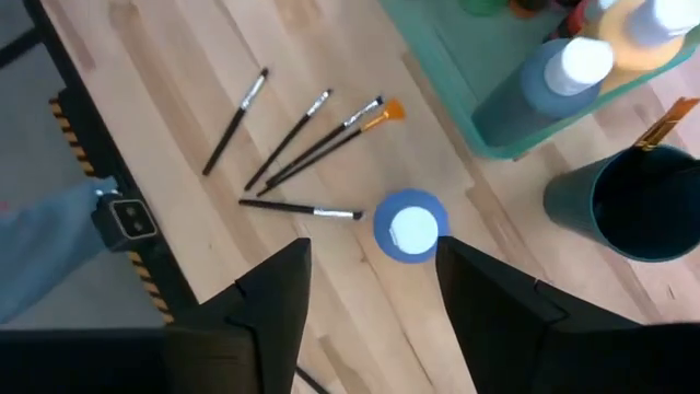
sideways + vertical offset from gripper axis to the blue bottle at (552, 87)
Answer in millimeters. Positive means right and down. 113, -42
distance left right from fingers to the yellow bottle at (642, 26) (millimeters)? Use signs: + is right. 159
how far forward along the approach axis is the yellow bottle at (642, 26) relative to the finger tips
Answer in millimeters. 128
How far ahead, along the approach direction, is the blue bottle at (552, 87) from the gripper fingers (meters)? 0.13
